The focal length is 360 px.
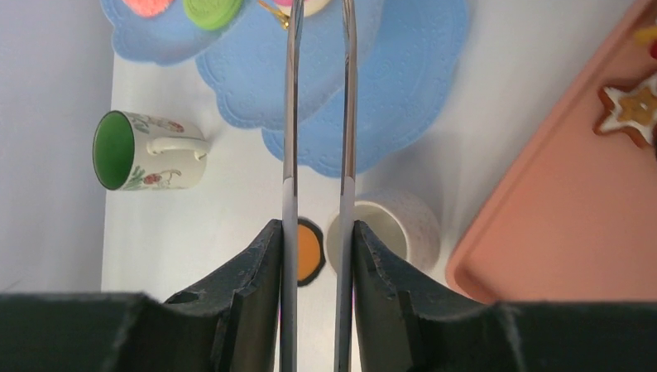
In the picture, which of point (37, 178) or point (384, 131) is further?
point (37, 178)

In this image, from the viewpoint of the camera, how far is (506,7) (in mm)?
313

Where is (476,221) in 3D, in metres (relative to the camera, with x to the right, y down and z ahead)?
(0.121, 0.029, 0.293)

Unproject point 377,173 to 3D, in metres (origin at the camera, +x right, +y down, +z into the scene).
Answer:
(0.052, -0.013, 0.377)

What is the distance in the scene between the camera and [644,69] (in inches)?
9.81

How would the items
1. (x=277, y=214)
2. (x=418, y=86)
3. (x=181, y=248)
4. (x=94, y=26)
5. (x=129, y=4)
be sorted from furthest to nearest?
(x=94, y=26) → (x=181, y=248) → (x=277, y=214) → (x=418, y=86) → (x=129, y=4)

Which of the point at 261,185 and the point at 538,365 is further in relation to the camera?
the point at 261,185

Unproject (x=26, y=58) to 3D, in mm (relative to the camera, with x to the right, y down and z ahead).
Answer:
(-513, -216, 592)

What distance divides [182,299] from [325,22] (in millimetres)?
265

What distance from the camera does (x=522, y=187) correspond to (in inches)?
11.54

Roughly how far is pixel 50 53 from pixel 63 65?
0.026 m

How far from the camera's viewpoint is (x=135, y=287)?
613mm

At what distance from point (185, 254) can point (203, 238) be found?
5.1 centimetres

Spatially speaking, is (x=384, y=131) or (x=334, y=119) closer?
(x=384, y=131)

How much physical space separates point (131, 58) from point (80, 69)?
57.1cm

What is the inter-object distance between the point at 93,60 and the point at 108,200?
27.5 centimetres

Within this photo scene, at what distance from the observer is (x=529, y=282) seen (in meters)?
0.293

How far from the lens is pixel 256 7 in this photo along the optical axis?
32.1 centimetres

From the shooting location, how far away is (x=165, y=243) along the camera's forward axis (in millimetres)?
568

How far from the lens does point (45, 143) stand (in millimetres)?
630

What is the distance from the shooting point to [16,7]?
22.53 inches

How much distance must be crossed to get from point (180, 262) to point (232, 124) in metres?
0.317

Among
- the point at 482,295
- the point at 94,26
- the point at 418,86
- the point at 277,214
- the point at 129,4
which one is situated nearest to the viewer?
the point at 129,4
